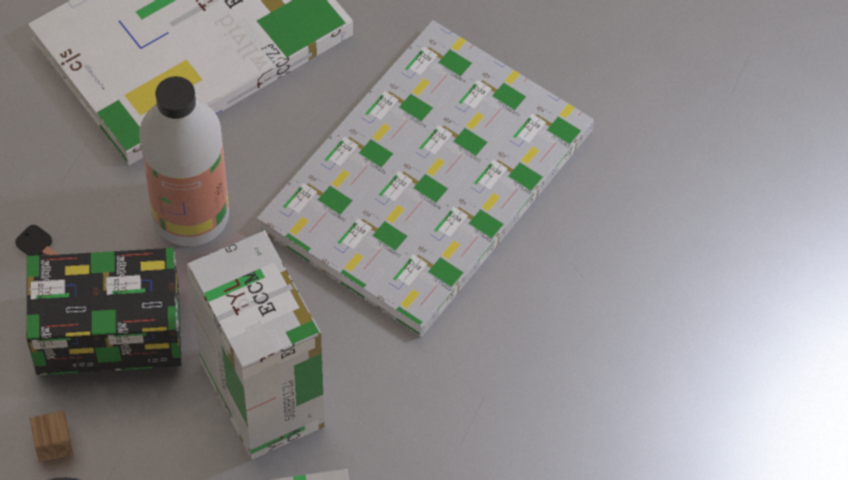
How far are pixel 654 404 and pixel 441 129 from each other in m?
0.292

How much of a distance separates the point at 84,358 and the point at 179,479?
12.1 cm

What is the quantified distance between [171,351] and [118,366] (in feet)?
0.155

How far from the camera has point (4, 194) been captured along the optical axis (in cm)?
199.6

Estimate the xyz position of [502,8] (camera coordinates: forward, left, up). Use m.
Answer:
(2.095, -0.067, 0.198)

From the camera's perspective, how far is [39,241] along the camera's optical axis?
77.60 inches

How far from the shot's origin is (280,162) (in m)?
2.016

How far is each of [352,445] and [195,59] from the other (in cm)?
36.8

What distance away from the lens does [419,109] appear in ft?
6.634

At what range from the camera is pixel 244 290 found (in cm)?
177.4

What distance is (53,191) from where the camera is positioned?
6.556 ft

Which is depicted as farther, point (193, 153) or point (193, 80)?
point (193, 80)

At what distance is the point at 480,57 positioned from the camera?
204.8 centimetres

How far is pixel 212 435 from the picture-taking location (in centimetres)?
189.4

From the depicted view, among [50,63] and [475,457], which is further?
[50,63]

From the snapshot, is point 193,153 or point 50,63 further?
point 50,63

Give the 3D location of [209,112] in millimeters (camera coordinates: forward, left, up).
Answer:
(1875, 164, 98)

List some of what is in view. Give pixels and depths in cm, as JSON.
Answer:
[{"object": "box", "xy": [103, 311], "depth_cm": 187.3}]
